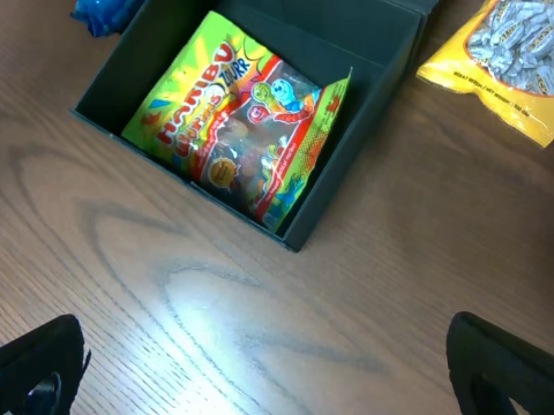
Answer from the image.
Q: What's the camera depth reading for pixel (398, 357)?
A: Maybe 29.0 centimetres.
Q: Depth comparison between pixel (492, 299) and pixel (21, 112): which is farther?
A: That would be pixel (21, 112).
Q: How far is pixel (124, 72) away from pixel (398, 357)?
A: Close to 31.7 centimetres.
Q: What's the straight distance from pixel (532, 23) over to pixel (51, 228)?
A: About 44.9 centimetres.
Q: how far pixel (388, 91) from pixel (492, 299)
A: It's about 17.5 centimetres.
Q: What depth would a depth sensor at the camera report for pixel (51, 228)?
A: The depth is 35.4 centimetres.
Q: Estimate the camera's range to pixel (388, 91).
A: It's 28.9 centimetres away.
